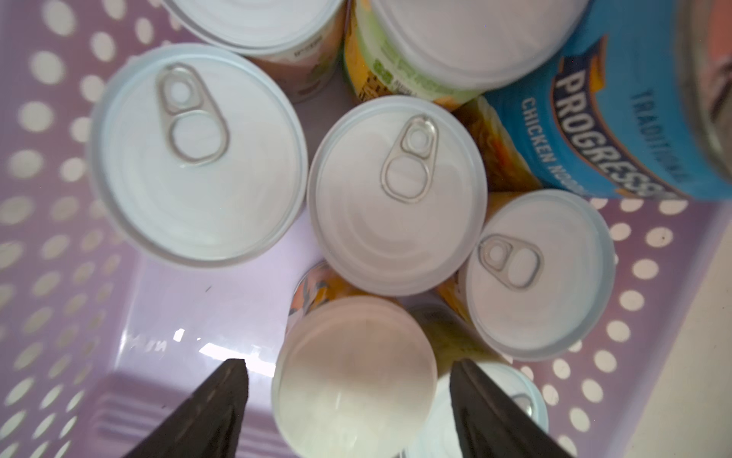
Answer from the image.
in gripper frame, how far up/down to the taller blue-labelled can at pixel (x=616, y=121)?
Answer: up: 81 millimetres
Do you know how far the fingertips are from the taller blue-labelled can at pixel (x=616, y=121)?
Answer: 111 millimetres
